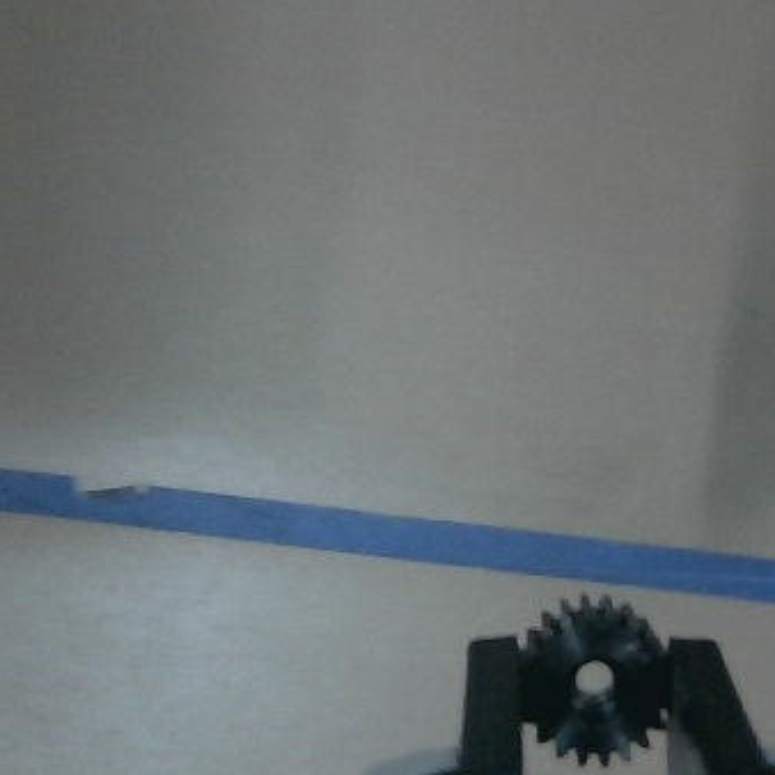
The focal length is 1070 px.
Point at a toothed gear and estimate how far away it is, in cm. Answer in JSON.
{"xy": [597, 723], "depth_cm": 14.7}
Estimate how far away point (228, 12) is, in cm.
22.9
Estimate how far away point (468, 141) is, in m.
0.23
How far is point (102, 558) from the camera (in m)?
0.24
